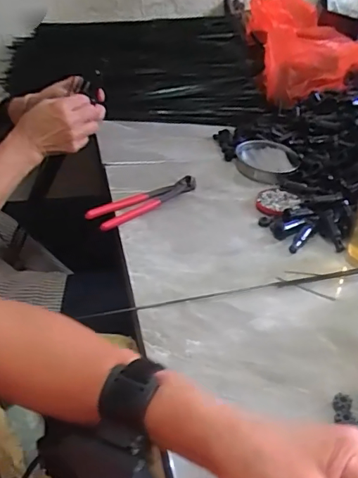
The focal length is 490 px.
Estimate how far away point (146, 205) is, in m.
0.770
